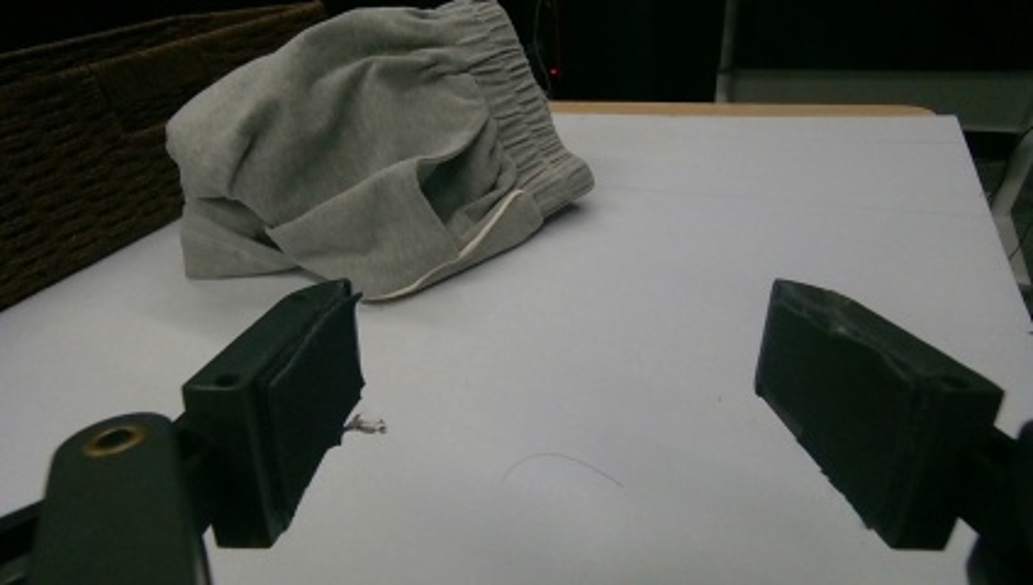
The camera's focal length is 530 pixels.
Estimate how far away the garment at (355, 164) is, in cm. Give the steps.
Real size ≈ 24.1 cm
Opposite edges: (182, 251), (531, 77)
Apparent size = √((531 - 182)² + (251 - 77)²) = 390 px
Distance from the camera = focal length × real size / apparent size = 530 × 24.1 / 390 = 32.8 cm
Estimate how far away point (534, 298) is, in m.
0.27
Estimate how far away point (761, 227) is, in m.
0.30
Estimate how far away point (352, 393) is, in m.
0.09
